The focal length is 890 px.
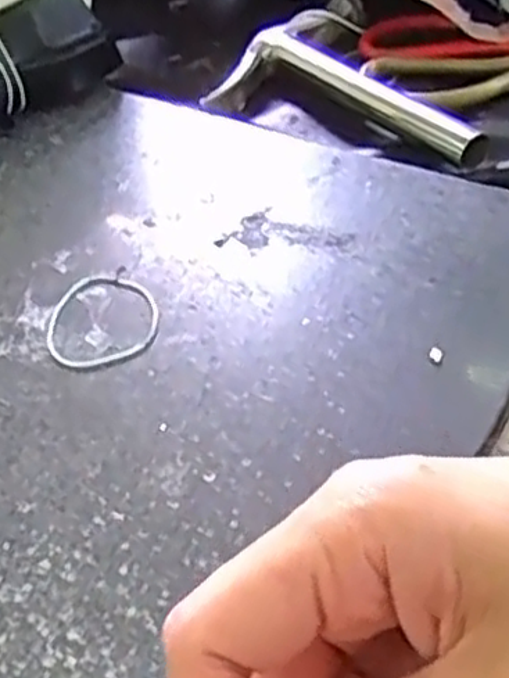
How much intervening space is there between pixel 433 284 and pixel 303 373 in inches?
3.03

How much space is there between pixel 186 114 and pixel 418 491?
0.402m

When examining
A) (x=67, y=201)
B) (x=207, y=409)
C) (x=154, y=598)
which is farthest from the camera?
(x=67, y=201)

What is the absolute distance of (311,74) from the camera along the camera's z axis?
0.545 m

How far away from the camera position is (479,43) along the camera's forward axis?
562 millimetres

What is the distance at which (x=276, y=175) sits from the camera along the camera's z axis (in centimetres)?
46.9

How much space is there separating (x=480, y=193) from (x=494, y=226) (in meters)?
0.026

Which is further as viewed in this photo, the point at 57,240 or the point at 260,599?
the point at 57,240

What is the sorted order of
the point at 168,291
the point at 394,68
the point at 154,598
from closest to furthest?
the point at 154,598 → the point at 168,291 → the point at 394,68

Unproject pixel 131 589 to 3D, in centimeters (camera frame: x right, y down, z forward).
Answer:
(-4.2, 8.5, 30.1)

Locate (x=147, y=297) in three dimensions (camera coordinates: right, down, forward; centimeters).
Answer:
(-4.9, -1.9, 40.7)

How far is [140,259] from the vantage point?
1.394 feet

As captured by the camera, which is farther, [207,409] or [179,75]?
[179,75]

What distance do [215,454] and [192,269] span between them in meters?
0.111

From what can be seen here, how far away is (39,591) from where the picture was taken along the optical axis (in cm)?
30.3

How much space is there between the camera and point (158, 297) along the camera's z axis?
406mm

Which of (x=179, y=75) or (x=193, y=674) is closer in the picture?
(x=193, y=674)

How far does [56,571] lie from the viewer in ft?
1.011

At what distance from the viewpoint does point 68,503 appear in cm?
32.9

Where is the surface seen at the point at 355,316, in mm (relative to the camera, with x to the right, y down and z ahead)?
(44, -10, 386)

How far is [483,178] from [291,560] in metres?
0.347

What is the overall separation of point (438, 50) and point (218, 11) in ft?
0.612

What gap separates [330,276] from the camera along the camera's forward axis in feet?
1.332
